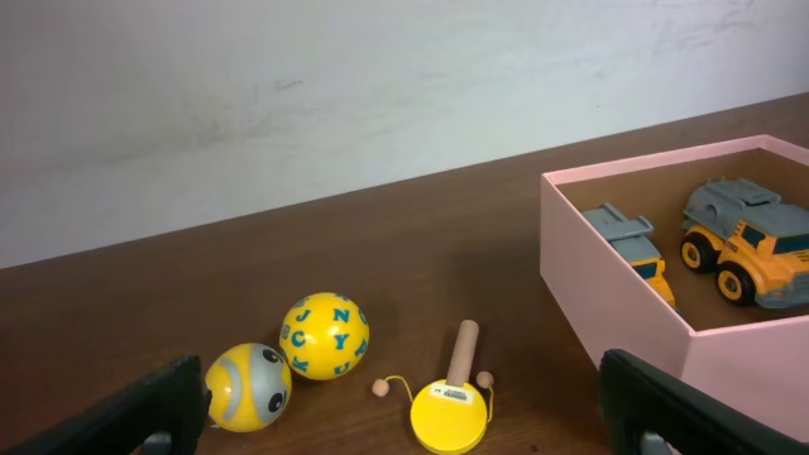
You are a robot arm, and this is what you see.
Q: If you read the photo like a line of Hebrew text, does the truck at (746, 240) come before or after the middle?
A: before
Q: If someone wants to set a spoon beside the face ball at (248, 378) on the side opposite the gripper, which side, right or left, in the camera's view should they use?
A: left
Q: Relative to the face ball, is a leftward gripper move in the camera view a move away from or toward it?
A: toward
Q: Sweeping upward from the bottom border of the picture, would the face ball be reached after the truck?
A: no
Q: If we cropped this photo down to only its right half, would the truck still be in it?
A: yes
